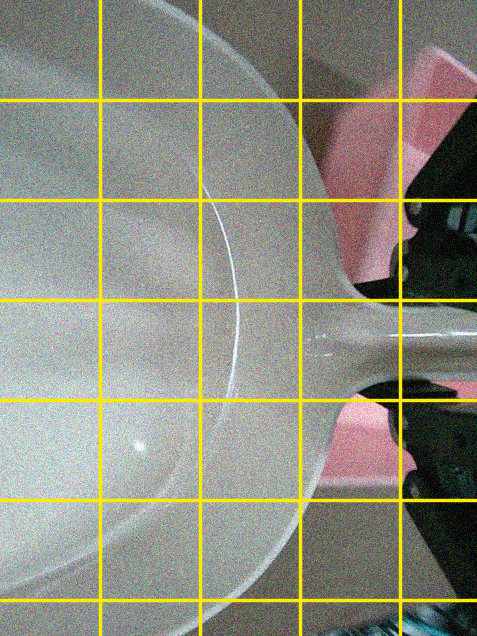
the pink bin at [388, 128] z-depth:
266 mm
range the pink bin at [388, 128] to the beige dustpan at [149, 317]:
217 mm
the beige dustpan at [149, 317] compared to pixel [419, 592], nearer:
the beige dustpan at [149, 317]
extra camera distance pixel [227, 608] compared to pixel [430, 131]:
65 mm
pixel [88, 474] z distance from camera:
156 mm
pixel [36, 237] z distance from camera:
144 mm
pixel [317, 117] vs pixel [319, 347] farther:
pixel [317, 117]
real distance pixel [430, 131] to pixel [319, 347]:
303 mm
